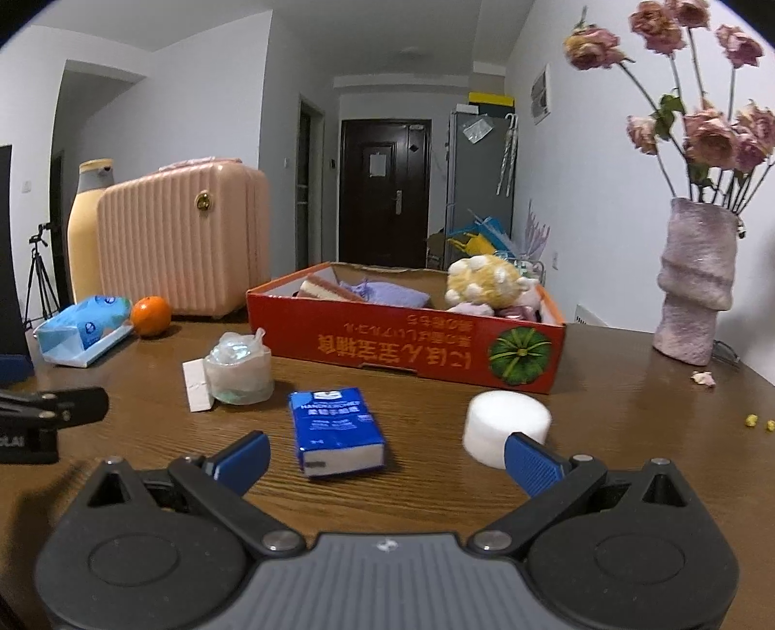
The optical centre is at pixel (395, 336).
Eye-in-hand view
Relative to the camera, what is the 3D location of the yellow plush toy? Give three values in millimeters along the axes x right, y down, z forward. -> (93, -63, 338)
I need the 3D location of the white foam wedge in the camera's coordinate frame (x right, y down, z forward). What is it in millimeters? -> (-164, 30, 278)
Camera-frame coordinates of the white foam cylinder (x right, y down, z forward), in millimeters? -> (76, 49, 225)
